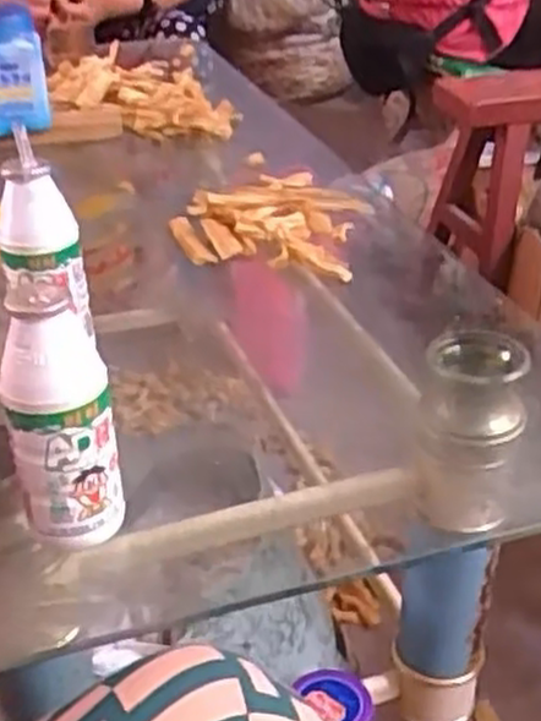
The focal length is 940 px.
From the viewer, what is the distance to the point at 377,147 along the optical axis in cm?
240.0

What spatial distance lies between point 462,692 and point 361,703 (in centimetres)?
11.4

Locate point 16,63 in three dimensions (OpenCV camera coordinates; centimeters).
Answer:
(-25.9, -30.0, 99.2)

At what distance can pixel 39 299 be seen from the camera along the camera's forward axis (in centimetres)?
44.8

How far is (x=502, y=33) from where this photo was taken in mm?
1803

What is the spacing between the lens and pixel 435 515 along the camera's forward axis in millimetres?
684

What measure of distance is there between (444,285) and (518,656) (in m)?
0.658

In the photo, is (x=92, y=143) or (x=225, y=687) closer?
(x=225, y=687)

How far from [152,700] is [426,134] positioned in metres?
1.826

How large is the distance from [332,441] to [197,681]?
32.81 inches

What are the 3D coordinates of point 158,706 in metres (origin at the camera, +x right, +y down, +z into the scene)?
(-0.053, 0.163, 0.432)

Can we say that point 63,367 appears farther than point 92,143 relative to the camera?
No

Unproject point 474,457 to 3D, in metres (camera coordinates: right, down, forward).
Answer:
(0.143, 0.068, 0.657)

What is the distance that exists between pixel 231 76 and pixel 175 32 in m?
0.191

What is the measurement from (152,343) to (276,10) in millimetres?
1269

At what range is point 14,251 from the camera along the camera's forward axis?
23.58 inches

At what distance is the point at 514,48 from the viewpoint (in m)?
1.774

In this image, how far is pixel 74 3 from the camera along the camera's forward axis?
144.7 centimetres

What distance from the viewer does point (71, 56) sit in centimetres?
124.1

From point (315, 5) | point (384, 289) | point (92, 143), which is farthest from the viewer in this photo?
point (315, 5)

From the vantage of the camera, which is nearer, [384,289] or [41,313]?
[41,313]

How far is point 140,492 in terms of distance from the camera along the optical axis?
835 millimetres

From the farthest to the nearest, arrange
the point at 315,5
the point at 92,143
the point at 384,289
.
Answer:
the point at 315,5, the point at 384,289, the point at 92,143
